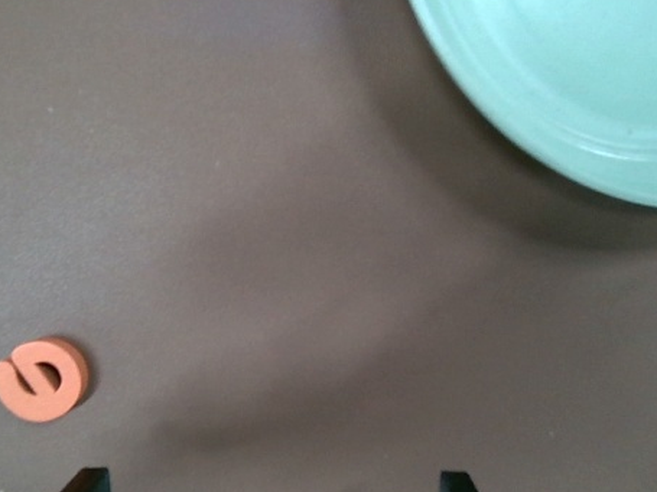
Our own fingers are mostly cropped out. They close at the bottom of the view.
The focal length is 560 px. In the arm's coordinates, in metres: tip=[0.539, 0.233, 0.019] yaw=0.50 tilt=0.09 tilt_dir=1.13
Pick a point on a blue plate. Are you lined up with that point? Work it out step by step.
Blue plate: pixel (617, 51)
Spot straight below the gripper: (278, 451)
Error right in the picture ≈ 0.115 m
Error up in the picture ≈ 0.133 m
Picture right, in the arm's axes = (cos(yaw), sin(yaw)) = (cos(0.50), sin(0.50)) = (0.878, 0.479)
Picture up, in the arm's axes = (-sin(yaw), cos(yaw)) = (-0.479, 0.878)
Move = error right × picture right + error up × picture up = 0.115 × (0.878, 0.479) + 0.133 × (-0.479, 0.878) = (0.037, 0.172) m
Goal = tip + move = (0.539, 0.233) + (0.037, 0.172) = (0.576, 0.405) m
Length of the move = √(0.037² + 0.172²) = 0.176 m
Lined up (within 0.02 m)? 0.176 ≥ 0.02, so no
